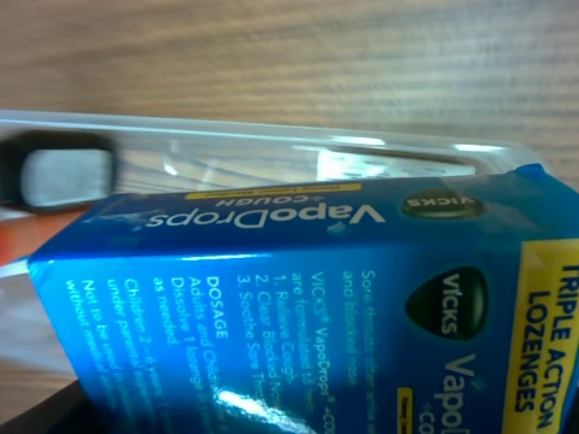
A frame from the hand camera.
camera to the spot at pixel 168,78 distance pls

0.280 m

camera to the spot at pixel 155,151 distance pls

0.293 m

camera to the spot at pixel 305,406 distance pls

0.060 m

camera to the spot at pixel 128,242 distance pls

0.058 m

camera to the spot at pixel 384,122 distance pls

0.240 m

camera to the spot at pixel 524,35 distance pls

0.208 m

